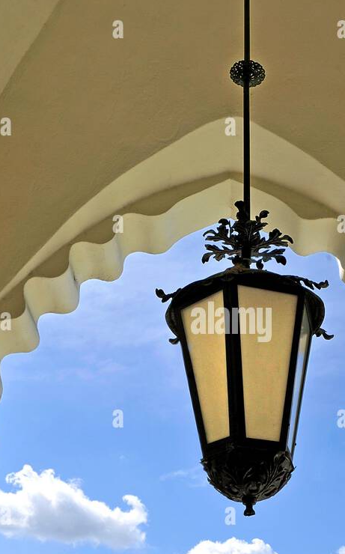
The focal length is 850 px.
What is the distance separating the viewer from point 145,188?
19.3 ft

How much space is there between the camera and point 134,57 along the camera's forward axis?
5744 millimetres

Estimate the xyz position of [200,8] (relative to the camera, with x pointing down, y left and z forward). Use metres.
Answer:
(-1.72, -0.19, 5.68)

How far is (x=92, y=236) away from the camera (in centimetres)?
568

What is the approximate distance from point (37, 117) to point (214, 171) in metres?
1.24

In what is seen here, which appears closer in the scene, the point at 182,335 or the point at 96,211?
the point at 182,335

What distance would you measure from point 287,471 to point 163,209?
3.35 metres

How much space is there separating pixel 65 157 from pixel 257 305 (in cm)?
300

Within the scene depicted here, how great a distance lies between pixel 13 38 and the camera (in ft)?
18.2

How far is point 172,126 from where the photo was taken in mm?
5748

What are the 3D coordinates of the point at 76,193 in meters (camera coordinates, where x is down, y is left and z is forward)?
(-0.52, 0.60, 5.55)

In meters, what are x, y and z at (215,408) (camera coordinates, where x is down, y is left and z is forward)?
(0.44, -0.14, 2.82)

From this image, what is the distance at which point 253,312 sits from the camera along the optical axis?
2925mm

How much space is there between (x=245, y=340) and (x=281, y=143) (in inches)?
122

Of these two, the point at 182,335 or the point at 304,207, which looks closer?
the point at 182,335

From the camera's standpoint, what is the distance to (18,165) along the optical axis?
561 cm

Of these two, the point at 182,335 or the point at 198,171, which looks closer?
the point at 182,335

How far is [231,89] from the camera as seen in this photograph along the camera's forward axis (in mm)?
5792

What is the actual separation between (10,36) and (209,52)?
1.27 m

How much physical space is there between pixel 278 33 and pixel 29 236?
2067 mm

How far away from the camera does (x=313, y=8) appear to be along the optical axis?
5.60m
